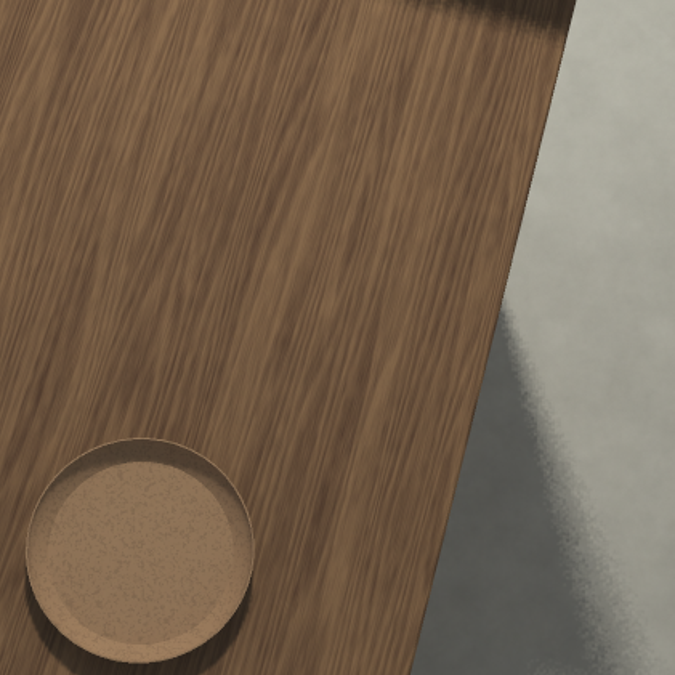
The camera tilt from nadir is 19°.
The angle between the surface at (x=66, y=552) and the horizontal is 0°.
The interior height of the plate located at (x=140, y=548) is 1.4 cm.
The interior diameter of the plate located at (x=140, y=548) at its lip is 16.4 cm.
